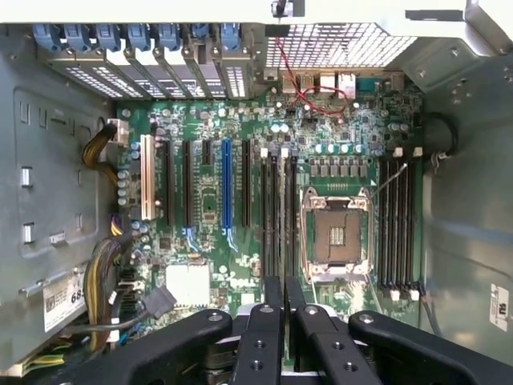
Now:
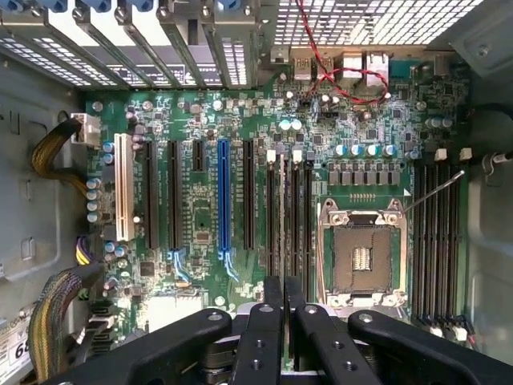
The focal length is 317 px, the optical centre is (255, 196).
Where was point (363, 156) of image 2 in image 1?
[338, 153]
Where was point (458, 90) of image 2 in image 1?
[414, 101]
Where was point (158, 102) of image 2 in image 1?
[174, 110]
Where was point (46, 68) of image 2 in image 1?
[92, 85]
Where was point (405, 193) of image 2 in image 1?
[372, 183]
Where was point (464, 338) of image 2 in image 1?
[417, 298]
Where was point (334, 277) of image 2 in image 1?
[314, 250]
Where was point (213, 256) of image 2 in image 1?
[218, 233]
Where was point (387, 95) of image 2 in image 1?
[356, 105]
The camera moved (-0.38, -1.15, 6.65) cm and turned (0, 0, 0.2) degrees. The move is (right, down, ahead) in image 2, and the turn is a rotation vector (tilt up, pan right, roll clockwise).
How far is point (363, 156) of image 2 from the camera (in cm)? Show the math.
Same point in image 1: (338, 153)
Lens distortion: small
With the camera's turn undone = (338, 153) rotated by (0, 0, -0.2) degrees = (338, 153)
Parallax in x = 338 - 363 = -25 px
Pixels from centre = 338 - 255 = 83 px
Depth = (focal length * move right - pixels from centre * move ahead) / parallax = (317 * (-0.38) - 83 * 6.65) / (-25) = (-120.46 - 551.95) / (-25) = -672.41 / (-25) = 26.9 cm
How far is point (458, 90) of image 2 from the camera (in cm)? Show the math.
Same point in image 1: (414, 101)
Lens distortion: small
With the camera's turn undone = (414, 101) rotated by (0, 0, -0.2) degrees = (414, 100)
Parallax in x = 414 - 458 = -44 px
Pixels from centre = 414 - 255 = 159 px
Depth = (focal length * move right - pixels from centre * move ahead) / parallax = (317 * (-0.38) - 159 * 6.65) / (-44) = (-120.46 - 1057.35) / (-44) = -1177.81 / (-44) = 26.8 cm
